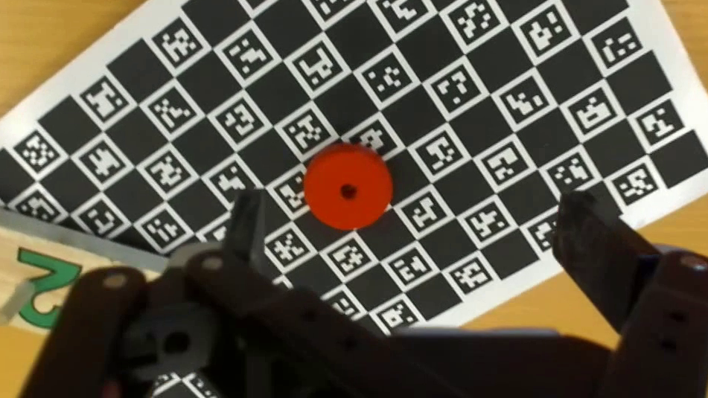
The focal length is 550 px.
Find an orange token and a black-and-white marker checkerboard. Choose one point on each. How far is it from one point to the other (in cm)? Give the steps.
Orange token: pixel (348, 181), depth: about 22.3 cm
Black-and-white marker checkerboard: pixel (423, 21), depth: about 21.1 cm
Difference across the image: about 6.9 cm
Depth difference = 22.3 - 21.1 = 1.2 cm
Straight-line distance = sqrt(difference across the image^2 + depth difference^2) = sqrt(6.9^2 + 1.2^2) = 7.0 cm
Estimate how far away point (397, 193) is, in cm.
23.6
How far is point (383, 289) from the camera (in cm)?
25.3
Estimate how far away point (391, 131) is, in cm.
22.6
